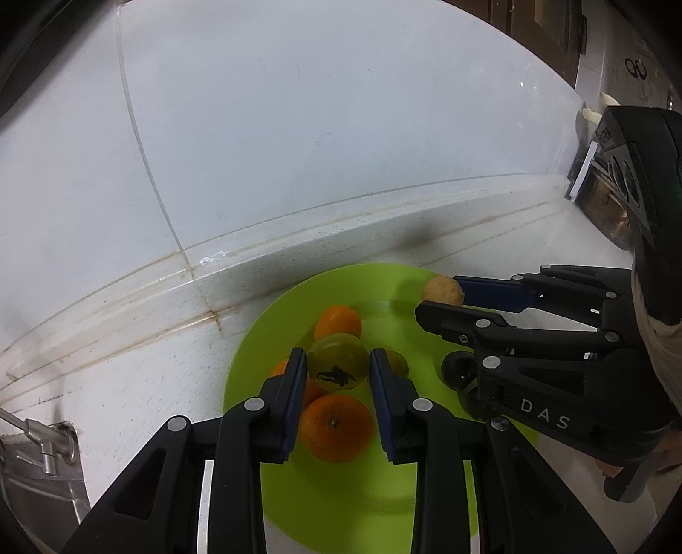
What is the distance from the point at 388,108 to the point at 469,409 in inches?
8.51

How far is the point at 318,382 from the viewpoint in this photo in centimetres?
11.2

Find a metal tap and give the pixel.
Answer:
(43, 443)

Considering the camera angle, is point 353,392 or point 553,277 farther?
point 353,392

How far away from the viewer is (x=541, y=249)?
27.5 cm

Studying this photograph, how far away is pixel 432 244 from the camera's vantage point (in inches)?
10.50

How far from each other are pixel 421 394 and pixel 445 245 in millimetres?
170

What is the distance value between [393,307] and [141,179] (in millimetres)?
201

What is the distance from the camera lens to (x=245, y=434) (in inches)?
2.48

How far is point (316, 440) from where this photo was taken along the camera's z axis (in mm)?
119

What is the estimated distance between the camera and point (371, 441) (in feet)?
0.423

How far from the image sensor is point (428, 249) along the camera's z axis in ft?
0.857

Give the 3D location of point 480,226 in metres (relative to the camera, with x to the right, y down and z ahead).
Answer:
(0.183, -0.081, 0.294)

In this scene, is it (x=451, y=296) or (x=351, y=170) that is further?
(x=351, y=170)

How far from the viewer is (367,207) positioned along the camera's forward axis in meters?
0.218

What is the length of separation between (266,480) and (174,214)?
174mm

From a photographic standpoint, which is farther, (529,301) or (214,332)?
(214,332)

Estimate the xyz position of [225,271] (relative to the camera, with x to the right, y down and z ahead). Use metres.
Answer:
(-0.085, -0.013, 0.185)
